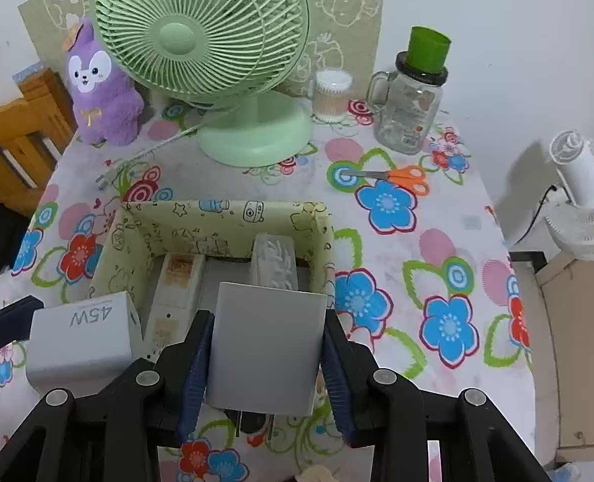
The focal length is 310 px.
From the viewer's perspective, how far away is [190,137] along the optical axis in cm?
44.2

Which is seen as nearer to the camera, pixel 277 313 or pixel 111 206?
pixel 277 313

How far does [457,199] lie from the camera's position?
1.307 feet

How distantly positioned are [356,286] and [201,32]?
290mm

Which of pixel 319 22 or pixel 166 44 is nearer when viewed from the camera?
pixel 166 44

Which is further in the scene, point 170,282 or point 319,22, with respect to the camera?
point 319,22

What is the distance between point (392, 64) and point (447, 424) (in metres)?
0.534

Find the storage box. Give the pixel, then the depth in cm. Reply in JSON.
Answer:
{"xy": [218, 214], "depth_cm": 26.0}

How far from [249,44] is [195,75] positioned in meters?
0.066

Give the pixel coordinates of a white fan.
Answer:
(589, 199)

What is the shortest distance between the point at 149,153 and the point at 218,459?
42.5 cm

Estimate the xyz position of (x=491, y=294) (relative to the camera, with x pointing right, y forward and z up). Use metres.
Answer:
(0.245, 0.328, -0.065)

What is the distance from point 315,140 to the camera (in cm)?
44.3

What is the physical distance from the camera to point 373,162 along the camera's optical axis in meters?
0.424

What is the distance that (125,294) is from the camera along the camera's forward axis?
125 millimetres

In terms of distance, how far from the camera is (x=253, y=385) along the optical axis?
0.323 ft

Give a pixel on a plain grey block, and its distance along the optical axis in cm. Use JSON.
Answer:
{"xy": [265, 347], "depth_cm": 10.2}

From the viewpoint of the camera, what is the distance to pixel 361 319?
0.310m

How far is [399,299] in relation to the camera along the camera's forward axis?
0.322 meters

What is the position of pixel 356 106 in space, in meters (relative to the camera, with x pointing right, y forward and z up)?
(0.107, 0.494, 0.232)
